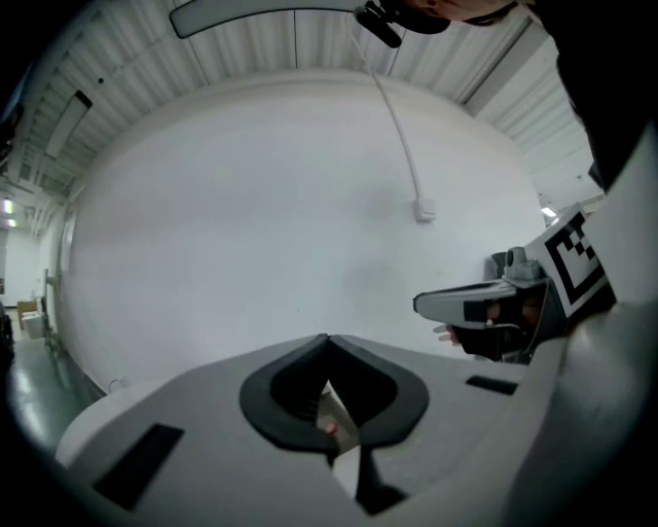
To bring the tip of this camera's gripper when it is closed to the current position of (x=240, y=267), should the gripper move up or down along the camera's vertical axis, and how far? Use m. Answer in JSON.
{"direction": "up", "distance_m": 0.033}

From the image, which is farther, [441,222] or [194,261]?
[441,222]

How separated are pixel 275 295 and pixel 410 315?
0.492m

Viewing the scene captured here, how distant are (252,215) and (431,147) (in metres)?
0.948

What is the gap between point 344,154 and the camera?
578 millimetres

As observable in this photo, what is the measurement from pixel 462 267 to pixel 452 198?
1.097 feet

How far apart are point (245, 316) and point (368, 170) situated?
0.729 m

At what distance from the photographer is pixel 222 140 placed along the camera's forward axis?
0.555 m

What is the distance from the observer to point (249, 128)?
0.571m

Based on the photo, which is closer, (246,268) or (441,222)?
(246,268)

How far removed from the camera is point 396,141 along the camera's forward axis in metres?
0.610

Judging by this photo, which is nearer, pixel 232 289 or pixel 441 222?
pixel 232 289

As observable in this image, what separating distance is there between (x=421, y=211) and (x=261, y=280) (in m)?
0.637

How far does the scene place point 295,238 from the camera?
523 millimetres

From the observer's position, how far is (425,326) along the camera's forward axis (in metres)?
0.517

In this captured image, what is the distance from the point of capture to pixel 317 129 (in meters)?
0.589

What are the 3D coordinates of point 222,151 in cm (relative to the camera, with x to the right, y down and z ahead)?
(-49.0, -51.0, 54.7)

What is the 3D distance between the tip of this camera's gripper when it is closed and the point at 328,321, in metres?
0.413

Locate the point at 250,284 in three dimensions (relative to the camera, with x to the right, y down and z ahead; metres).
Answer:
(-0.264, 0.079, 0.491)

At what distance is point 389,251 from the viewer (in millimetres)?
541

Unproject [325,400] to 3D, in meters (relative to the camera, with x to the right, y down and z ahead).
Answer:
(-0.007, 0.340, 0.301)

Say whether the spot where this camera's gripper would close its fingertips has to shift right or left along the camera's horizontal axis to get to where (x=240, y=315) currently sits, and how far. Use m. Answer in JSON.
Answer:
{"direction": "left", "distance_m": 0.309}

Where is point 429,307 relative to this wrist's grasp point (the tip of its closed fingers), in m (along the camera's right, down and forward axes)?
(0.093, -0.007, 0.025)

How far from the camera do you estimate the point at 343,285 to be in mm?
515

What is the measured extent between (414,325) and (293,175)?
74.1 centimetres
